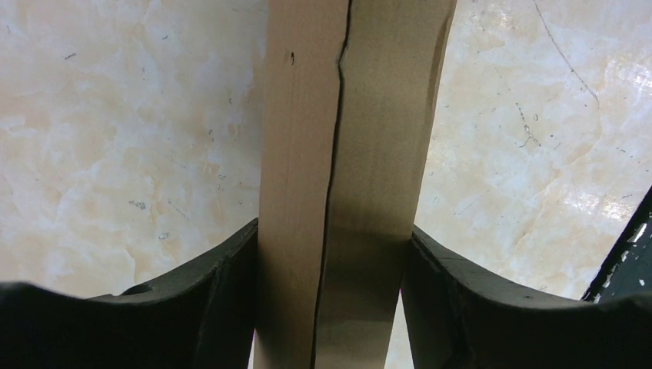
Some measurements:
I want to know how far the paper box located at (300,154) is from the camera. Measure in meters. Around 0.100m
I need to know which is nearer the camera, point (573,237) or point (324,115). Point (324,115)
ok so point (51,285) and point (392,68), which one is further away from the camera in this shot Point (51,285)
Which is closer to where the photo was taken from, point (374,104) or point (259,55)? Point (374,104)
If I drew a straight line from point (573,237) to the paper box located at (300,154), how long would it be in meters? Around 0.217m
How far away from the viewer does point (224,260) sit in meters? Around 0.095m
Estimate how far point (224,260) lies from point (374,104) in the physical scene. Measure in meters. Around 0.063m
